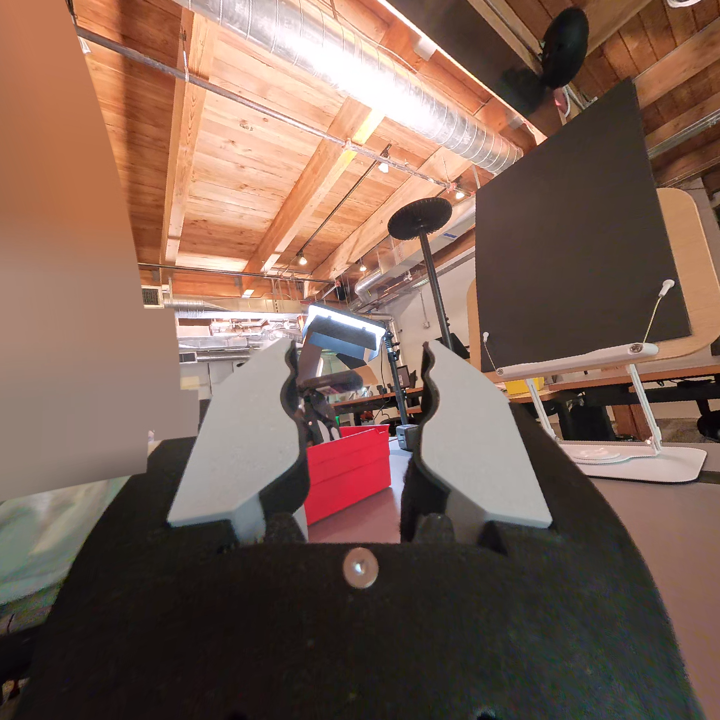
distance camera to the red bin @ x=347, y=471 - 46 cm.
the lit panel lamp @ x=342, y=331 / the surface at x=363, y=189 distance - 352 cm.
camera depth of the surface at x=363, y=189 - 385 cm.
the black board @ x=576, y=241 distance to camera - 49 cm.
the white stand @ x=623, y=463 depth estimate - 43 cm.
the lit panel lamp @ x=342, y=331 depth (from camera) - 100 cm.
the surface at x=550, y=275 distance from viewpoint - 51 cm.
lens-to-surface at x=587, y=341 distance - 44 cm.
